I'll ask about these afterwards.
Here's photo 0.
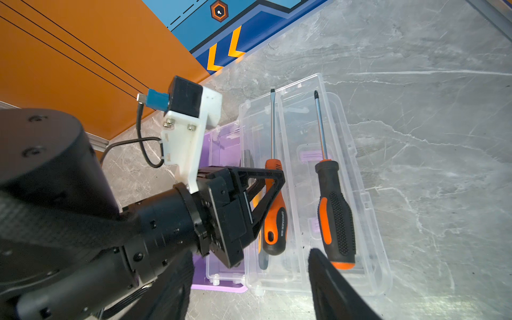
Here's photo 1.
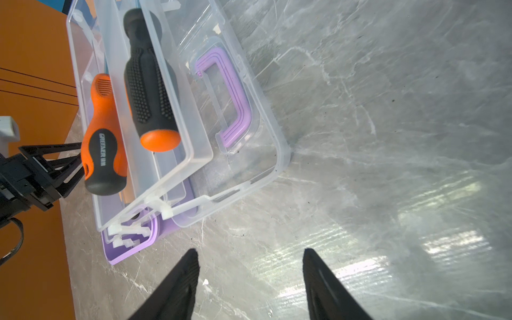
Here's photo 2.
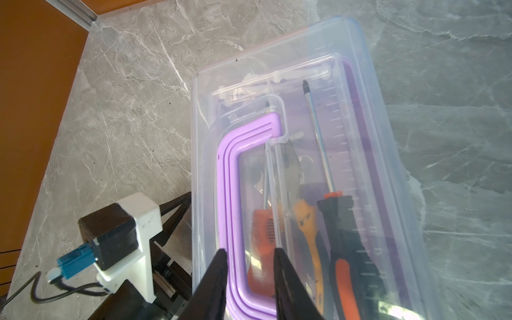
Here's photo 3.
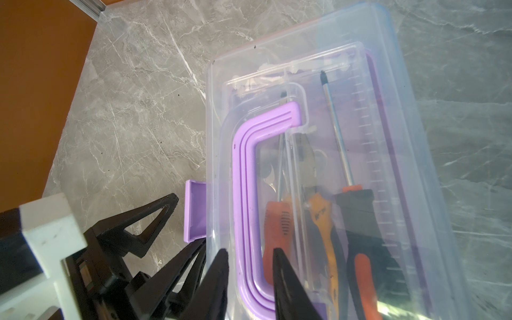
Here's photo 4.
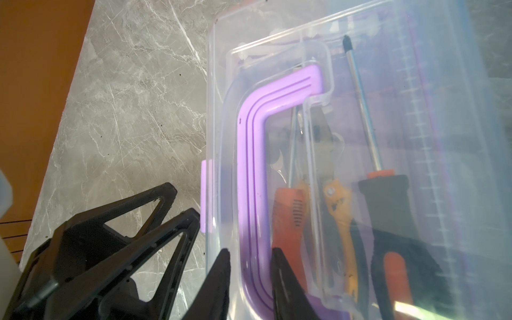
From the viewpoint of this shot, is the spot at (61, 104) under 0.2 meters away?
No.
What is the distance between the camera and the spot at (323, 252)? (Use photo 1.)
0.178 meters from the camera.
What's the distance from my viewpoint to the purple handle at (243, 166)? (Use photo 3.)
It's 0.130 meters away.
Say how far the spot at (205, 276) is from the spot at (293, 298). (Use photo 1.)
My estimate is 0.135 meters.
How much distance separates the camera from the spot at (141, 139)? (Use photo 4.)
It's roughly 0.325 meters from the lens.
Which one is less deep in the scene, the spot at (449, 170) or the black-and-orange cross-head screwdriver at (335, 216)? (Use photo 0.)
That's the black-and-orange cross-head screwdriver at (335, 216).
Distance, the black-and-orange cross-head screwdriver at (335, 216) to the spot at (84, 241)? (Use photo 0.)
0.180 meters or so.
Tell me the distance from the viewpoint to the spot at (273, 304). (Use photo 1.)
The depth is 0.206 meters.
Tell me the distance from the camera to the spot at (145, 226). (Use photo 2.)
I'd estimate 0.150 meters.
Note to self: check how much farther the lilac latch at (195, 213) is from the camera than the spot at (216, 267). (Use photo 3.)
By about 0.090 meters.
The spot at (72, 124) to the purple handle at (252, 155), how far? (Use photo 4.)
About 0.526 meters, straight-line.
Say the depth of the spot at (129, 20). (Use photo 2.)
Maybe 0.447 meters.
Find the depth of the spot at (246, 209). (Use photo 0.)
It's about 0.154 meters away.
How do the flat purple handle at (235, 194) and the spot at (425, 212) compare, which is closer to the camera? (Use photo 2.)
It's the flat purple handle at (235, 194).
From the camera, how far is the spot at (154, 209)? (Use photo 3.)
Close to 0.208 meters.
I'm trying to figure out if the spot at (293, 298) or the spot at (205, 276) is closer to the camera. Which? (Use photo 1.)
The spot at (293, 298), by the look of it.
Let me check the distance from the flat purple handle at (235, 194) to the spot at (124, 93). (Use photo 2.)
Around 0.410 meters.
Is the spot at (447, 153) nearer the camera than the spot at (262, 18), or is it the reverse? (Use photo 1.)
The spot at (447, 153), by the look of it.
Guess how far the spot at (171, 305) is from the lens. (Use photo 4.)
Depth: 0.121 meters.
